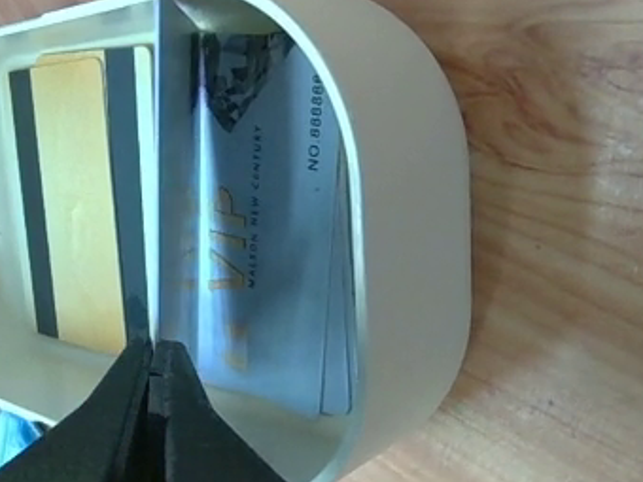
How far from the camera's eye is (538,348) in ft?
0.536

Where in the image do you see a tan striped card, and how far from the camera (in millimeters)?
(78, 193), 233 millimeters

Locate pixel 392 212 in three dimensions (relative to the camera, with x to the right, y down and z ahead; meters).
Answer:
(0.011, -0.005, 0.137)

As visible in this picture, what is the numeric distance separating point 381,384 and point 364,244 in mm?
26

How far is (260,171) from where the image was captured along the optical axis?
0.598ft

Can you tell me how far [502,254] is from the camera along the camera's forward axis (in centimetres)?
16.4

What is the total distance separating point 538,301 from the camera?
162mm

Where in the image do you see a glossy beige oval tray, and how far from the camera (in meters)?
[399, 182], 0.139 meters

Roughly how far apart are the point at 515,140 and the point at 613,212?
0.071ft

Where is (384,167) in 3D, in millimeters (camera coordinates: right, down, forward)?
(10, -12, 136)

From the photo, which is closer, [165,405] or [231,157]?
[165,405]

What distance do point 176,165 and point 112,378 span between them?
0.222 feet

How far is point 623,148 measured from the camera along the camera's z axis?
0.147m

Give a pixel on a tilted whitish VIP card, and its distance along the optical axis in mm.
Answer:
(248, 259), 190 mm

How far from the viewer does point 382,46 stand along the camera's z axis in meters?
0.151

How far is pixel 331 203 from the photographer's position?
0.573 ft

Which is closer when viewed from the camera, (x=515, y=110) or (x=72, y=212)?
(x=515, y=110)

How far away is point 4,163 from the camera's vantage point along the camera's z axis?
0.255 m

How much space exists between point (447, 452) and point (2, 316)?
6.28 inches

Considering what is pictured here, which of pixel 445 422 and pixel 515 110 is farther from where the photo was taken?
pixel 445 422
